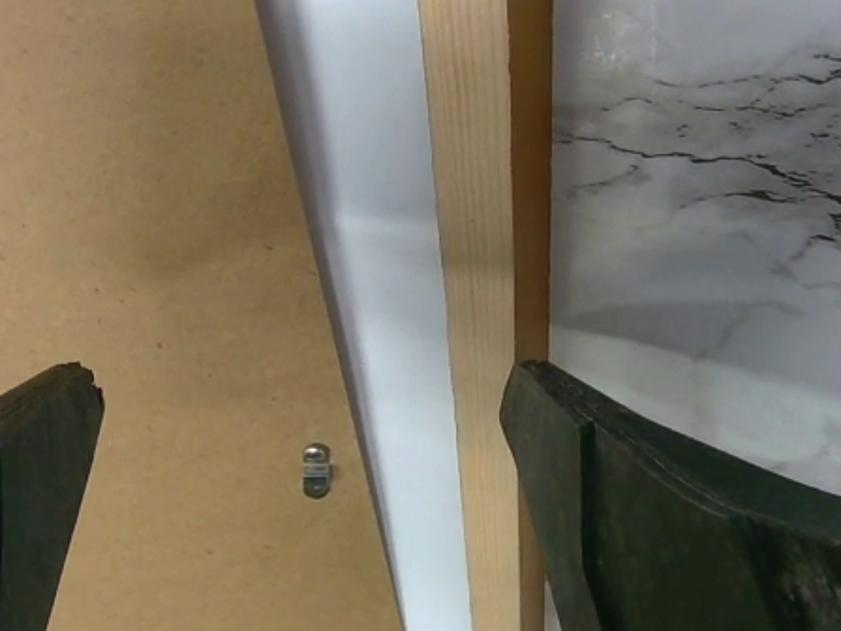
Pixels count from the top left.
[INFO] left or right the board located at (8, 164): left
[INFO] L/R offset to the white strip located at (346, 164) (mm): right: 10
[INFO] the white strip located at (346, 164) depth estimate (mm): 169
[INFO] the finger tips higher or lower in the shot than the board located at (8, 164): lower
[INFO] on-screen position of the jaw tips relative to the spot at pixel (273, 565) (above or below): above
